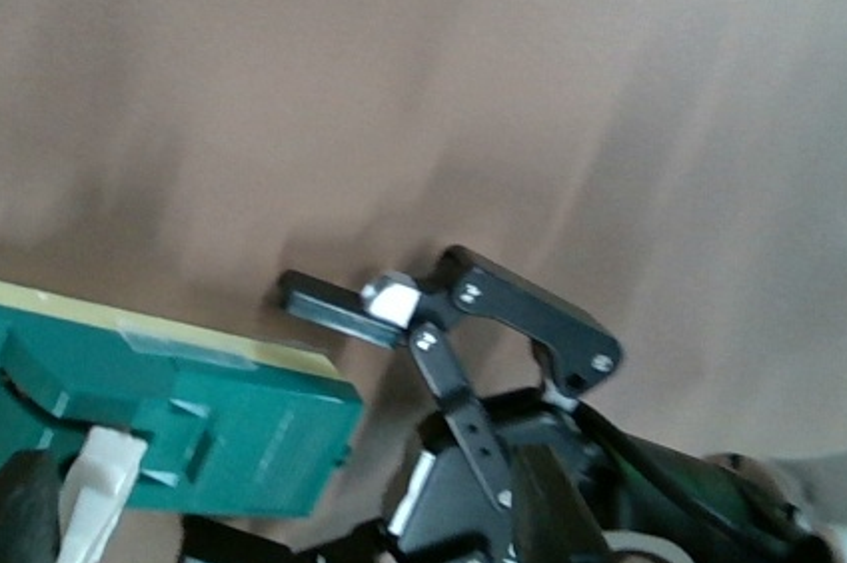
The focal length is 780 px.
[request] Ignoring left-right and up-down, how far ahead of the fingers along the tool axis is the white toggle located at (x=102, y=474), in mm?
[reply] Something like 8 millimetres.
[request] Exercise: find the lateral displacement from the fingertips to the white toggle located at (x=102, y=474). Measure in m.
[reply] Probably 0.041 metres left.
